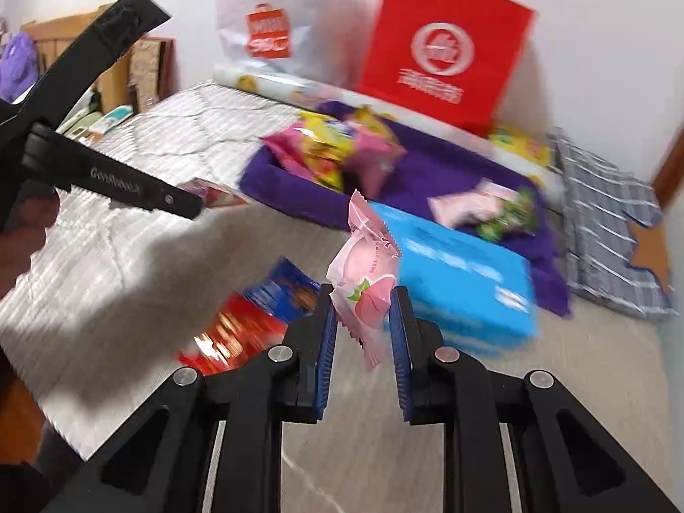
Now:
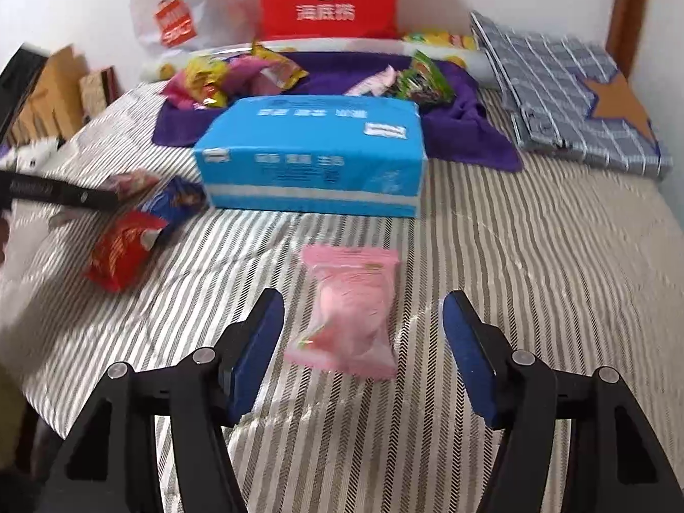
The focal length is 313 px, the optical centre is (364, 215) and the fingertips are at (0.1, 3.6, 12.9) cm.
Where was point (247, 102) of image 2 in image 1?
[387, 217]
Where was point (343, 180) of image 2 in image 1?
[469, 332]
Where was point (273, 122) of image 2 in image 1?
[424, 264]
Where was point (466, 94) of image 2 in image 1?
[550, 237]
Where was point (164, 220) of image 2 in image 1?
[285, 322]
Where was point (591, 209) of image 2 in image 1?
[607, 354]
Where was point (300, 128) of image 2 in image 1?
[449, 281]
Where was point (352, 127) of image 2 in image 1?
[487, 289]
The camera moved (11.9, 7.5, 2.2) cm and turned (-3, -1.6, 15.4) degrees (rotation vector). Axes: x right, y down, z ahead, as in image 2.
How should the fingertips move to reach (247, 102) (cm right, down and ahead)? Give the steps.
Match in image 1: (387, 217)
Lens distortion: too large to triangulate
Depth ≈ 23.1 cm
Right of the camera ≈ -9.6 cm
Down from the camera ≈ -9.3 cm
Offset = (right, down, depth) - fingertips = (-9.6, -9.3, 23.1) - (0.1, 3.6, 12.9) = (-9.7, -12.9, 10.2) cm
Between the fingers? no
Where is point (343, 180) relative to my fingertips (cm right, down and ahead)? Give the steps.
Match in image 1: (469, 332)
Lens distortion: too large to triangulate
Depth ≈ 19.9 cm
Right of the camera = (x - centre x) · depth / focal length = (343 - 364) · 19.9 / 313 = -1.3 cm
Down from the camera = (y - centre y) · depth / focal length = (180 - 215) · 19.9 / 313 = -2.2 cm
Offset = (right, down, depth) - fingertips = (-1.3, -2.2, 19.9) - (0.1, 3.6, 12.9) = (-1.4, -5.8, 7.0) cm
Between the fingers? no
